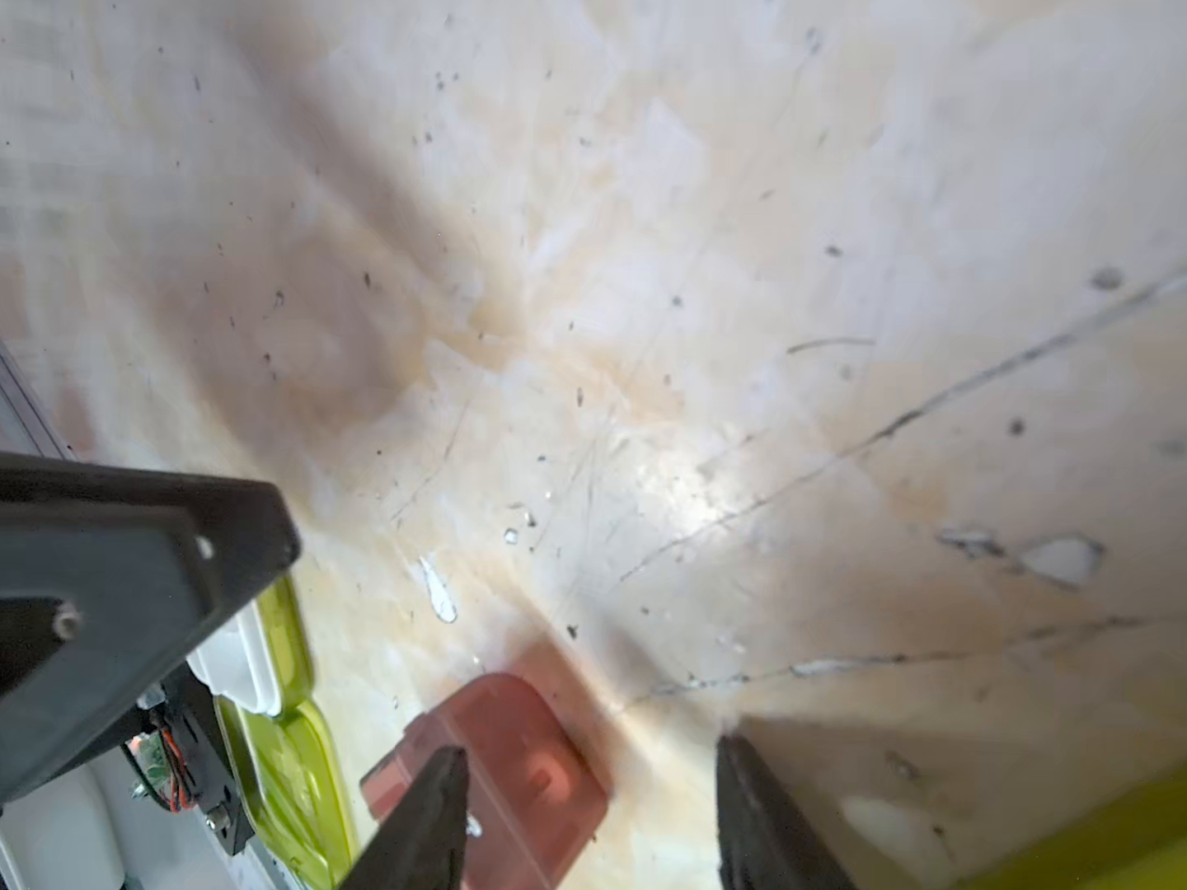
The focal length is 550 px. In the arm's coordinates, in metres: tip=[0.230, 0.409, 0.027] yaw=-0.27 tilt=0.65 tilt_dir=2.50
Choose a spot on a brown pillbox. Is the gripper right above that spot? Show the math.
Brown pillbox: pixel (515, 763)
Going straight down, the gripper lands at: (639, 734)
Error right in the image ≈ -0.020 m
Error up in the image ≈ -0.007 m
Image right, in the arm's axes = (cos(yaw), sin(yaw)) = (cos(-0.27), sin(-0.27)) = (0.964, -0.267)
Image up, in the arm's axes = (-sin(yaw), cos(yaw)) = (0.267, 0.964)
Move = error right × image right + error up × image up = -0.020 × (0.964, -0.267) + (-0.007) × (0.267, 0.964) = (-0.021, -0.001) m
Target = tip + move = (0.230, 0.409) + (-0.021, -0.001) = (0.209, 0.408) m
Distance to move = √((-0.021)² + (-0.001)²) = 0.021 m
Lined up (within 0.02 m)? 0.021 ≥ 0.02, so no
